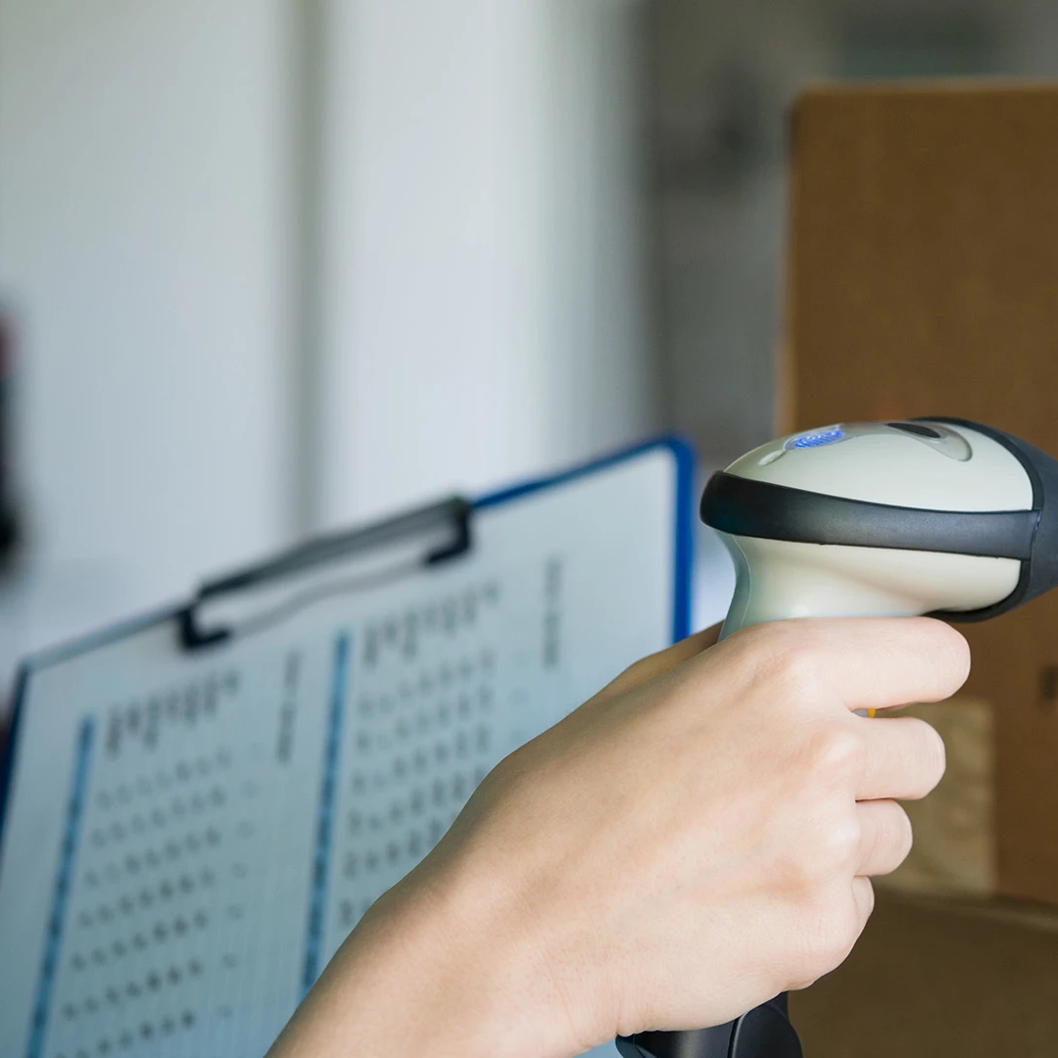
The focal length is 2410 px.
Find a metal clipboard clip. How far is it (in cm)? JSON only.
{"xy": [323, 571], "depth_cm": 72.5}
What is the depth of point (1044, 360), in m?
0.66
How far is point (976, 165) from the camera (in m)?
0.68
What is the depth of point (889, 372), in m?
0.70
